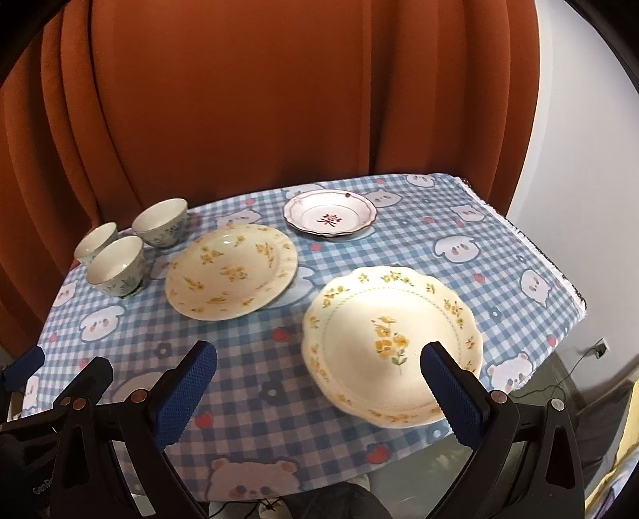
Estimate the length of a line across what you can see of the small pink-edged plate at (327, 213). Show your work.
Real size ≈ 17.5 cm
Edge pixels: (283, 210), (376, 216)
Size in the image = sqrt((376 - 283)^2 + (216 - 210)^2) = 93 px
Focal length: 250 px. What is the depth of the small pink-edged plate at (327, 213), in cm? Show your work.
Depth = focal length * real size / size in the image = 250 * 17.5 / 93 = 47.0 cm
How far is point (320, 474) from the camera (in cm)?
17.8
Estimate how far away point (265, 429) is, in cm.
21.3
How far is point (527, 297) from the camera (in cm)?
32.6
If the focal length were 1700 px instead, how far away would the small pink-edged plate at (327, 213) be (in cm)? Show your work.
Depth = focal length * real size / size in the image = 1700 * 17.5 / 93 = 319.9 cm
